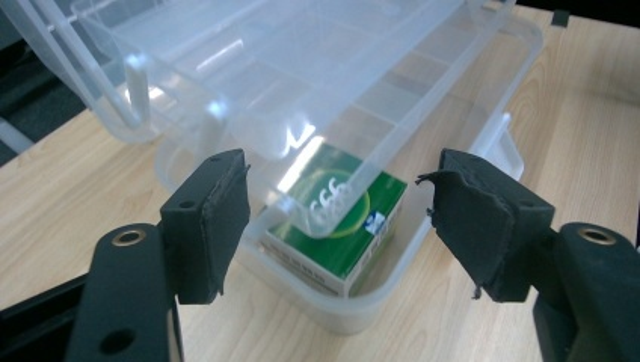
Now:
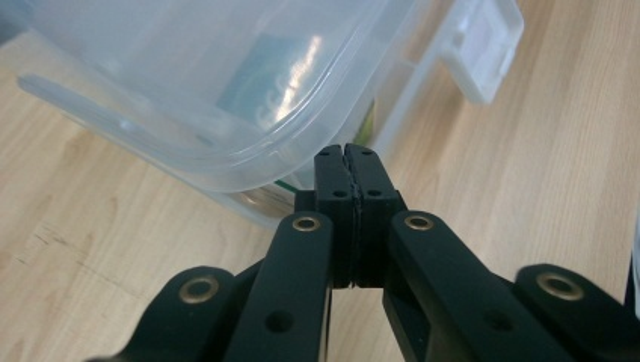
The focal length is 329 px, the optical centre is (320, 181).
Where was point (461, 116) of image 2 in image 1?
hidden
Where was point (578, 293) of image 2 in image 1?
on the gripper
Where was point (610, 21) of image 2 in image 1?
[592, 173]
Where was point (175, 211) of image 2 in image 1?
hidden
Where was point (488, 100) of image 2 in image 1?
hidden
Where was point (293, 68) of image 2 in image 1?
hidden
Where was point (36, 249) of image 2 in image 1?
hidden
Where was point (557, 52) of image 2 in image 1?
[551, 189]
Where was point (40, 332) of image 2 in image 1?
out of view
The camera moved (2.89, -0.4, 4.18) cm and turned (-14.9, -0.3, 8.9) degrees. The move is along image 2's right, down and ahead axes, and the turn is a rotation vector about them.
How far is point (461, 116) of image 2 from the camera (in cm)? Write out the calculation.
Same point in image 1: hidden, so can't triangulate
Depth ≈ 25.0 cm
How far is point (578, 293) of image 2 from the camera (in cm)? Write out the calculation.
Same point in image 1: it moves with the camera, so can't triangulate
Depth ≈ 5.7 cm
